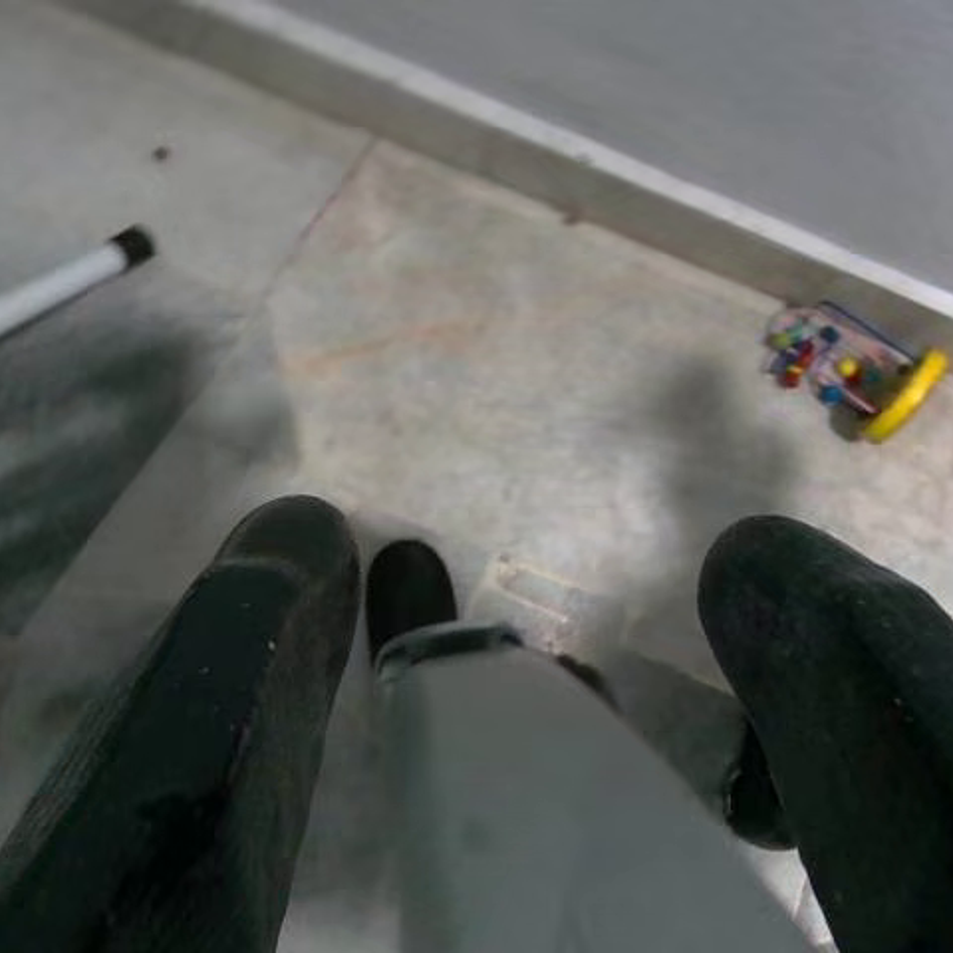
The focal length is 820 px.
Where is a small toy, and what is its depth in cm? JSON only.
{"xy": [822, 346], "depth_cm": 68.4}
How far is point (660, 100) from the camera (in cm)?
55.7
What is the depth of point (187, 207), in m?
0.67
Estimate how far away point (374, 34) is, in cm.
60.2
